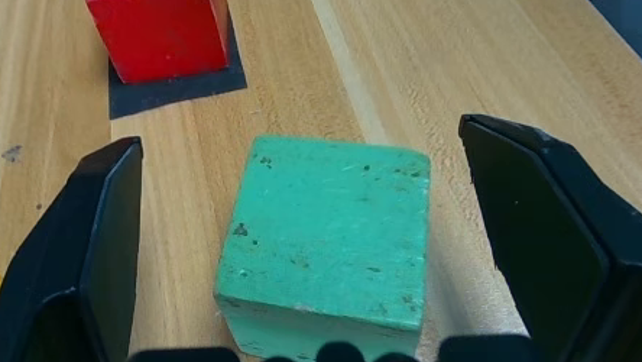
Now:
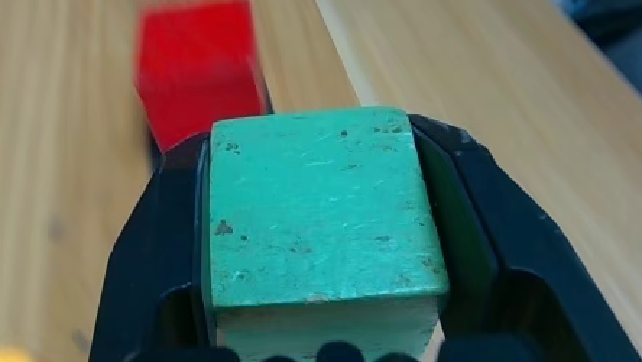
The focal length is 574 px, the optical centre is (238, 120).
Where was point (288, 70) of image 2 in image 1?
[253, 0]
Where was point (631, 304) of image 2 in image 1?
hidden
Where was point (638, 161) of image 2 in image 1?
[597, 82]
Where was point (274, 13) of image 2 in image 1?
out of view
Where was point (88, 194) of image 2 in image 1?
[47, 120]
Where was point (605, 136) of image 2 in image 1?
[566, 60]
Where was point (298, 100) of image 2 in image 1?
[261, 29]
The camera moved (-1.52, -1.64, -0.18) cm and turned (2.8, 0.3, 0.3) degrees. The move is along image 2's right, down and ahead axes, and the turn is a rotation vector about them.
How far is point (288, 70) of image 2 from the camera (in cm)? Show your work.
Same point in image 1: (253, 0)
Lens distortion: small
Without the rotation = (253, 0) rotated by (-2.8, -0.3, -0.3) degrees = (249, 29)
Parallax in y = 29 - 70 = -41 px
Pixels from centre = 29 - 120 = -91 px
Depth = (focal length · move down - pixels from centre · move ahead) / parallax = (574 · (-1.64) - (-91) · (-0.18)) / (-41) = (-941.36 - 16.38) / (-41) = -957.74 / (-41) = 23.4 cm
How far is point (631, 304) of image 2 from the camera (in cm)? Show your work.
Same point in image 1: hidden, so can't triangulate
Depth ≈ 14.9 cm
